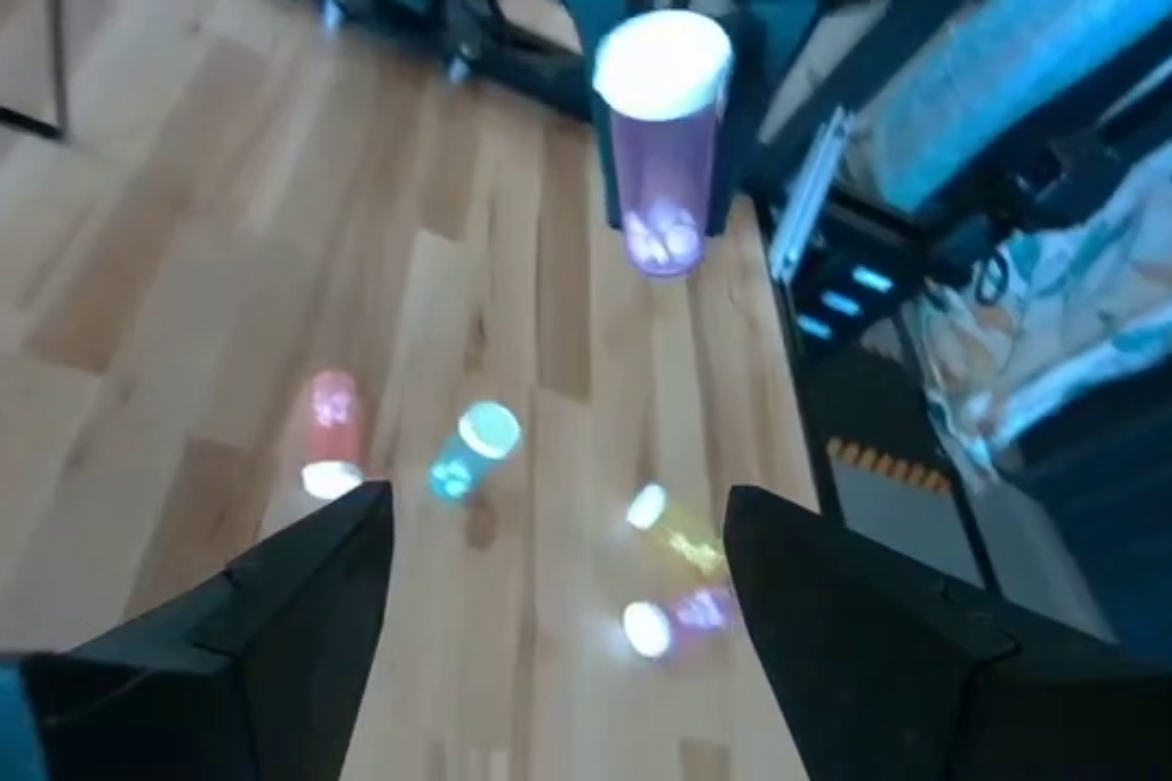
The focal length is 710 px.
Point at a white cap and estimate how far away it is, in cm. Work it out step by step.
Pixel: (663, 68)
Opposite edges: (595, 66), (730, 66)
Apparent size = 730 - 595 = 135 px
Actual size ≈ 2.9 cm
Depth = focal length * actual size / apparent size = 710 * 2.9 / 135 = 15.3 cm
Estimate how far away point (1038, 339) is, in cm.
238.7
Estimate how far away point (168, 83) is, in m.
0.445
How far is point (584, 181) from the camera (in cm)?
58.1
